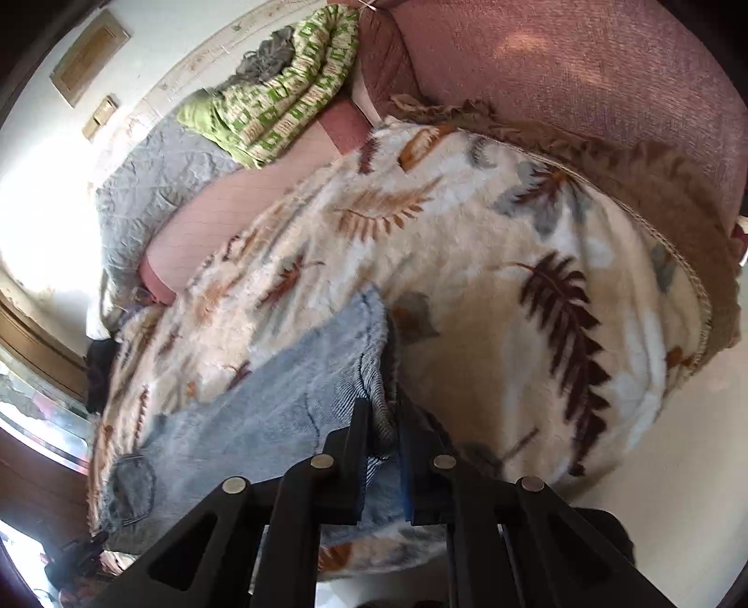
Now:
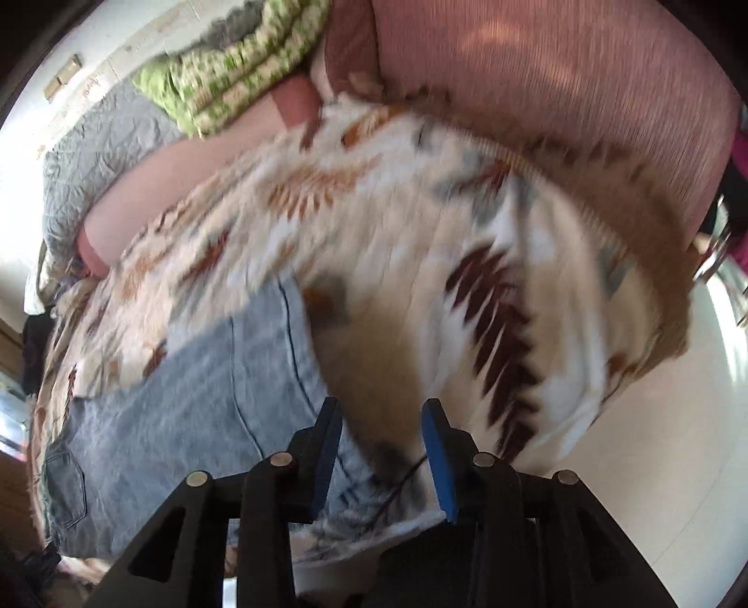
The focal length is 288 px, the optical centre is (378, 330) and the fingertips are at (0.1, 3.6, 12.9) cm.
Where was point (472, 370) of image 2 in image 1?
[549, 372]
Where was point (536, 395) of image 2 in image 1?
[606, 391]
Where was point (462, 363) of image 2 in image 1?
[540, 366]
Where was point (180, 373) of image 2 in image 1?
[266, 383]
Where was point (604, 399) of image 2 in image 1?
[665, 393]
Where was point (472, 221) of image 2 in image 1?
[536, 232]
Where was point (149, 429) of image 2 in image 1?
[229, 434]
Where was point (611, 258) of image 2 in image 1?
[662, 256]
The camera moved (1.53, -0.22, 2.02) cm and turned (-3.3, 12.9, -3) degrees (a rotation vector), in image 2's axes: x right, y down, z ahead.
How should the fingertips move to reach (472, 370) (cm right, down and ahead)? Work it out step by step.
In image 1: (549, 372)
Lens distortion: too large to triangulate
Depth by eye ≈ 17.6 cm
Right of the camera ≈ 6.0 cm
Down from the camera ≈ 2.6 cm
Offset = (right, down, depth) - fingertips = (6.0, 2.6, 17.6) - (0.1, 3.6, 12.9) = (5.9, -1.0, 4.7) cm
Would the fingertips close on that exact spot? no
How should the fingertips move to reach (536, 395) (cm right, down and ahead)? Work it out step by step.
In image 1: (606, 391)
Lens distortion: too large to triangulate
Depth by eye ≈ 16.3 cm
Right of the camera ≈ 10.2 cm
Down from the camera ≈ 4.2 cm
Offset = (right, down, depth) - fingertips = (10.2, 4.2, 16.3) - (0.1, 3.6, 12.9) = (10.1, 0.6, 3.4) cm
Would the fingertips close on that exact spot? no
